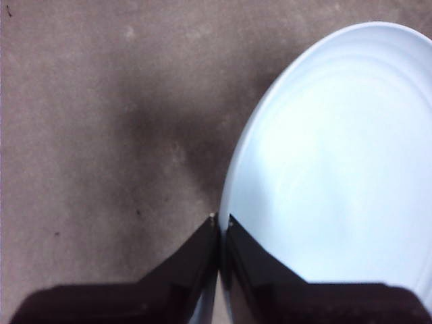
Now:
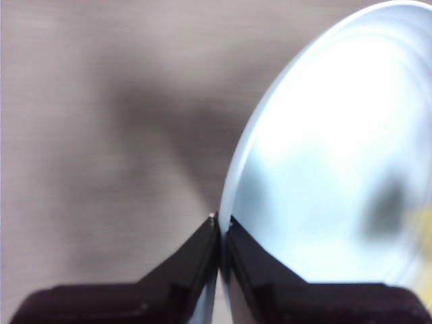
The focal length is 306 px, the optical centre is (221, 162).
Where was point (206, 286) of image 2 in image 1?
on the gripper
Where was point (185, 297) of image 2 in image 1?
on the gripper
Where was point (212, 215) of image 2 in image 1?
on the gripper
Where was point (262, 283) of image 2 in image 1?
on the gripper
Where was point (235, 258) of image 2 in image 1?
on the gripper
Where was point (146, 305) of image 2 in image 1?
on the gripper
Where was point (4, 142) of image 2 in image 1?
[74, 128]
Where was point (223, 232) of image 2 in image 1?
on the gripper
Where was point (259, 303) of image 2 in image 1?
on the gripper
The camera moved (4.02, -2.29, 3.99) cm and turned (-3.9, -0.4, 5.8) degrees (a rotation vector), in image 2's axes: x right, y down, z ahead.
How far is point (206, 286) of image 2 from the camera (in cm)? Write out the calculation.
Match in image 1: it moves with the camera, so can't triangulate
Estimated depth ~ 9.4 cm
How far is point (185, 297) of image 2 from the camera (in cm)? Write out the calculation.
Match in image 1: it moves with the camera, so can't triangulate
Estimated depth ~ 6.9 cm
